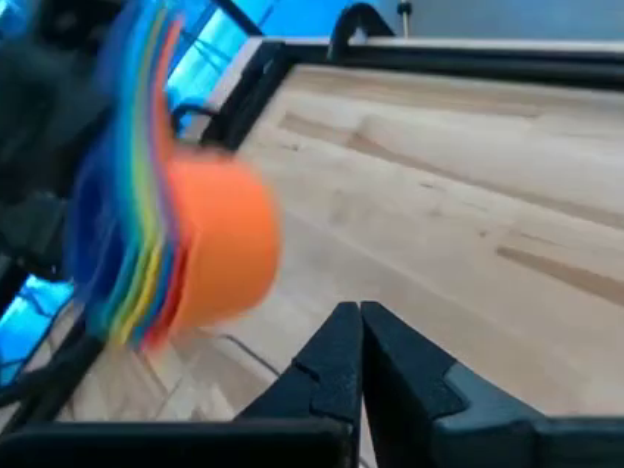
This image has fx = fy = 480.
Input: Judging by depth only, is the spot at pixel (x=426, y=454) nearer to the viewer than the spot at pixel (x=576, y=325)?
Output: Yes
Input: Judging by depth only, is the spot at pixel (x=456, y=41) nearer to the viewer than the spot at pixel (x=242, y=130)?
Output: Yes
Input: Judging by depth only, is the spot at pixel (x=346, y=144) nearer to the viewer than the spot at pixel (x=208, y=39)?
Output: Yes
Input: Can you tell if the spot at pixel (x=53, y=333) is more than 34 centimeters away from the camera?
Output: Yes
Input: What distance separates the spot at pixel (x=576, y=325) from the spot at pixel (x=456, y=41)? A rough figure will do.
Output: About 29 centimeters
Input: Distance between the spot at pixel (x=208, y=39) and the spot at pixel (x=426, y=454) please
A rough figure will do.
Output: About 315 centimeters
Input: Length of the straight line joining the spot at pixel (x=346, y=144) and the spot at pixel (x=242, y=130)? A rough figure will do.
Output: About 20 centimeters
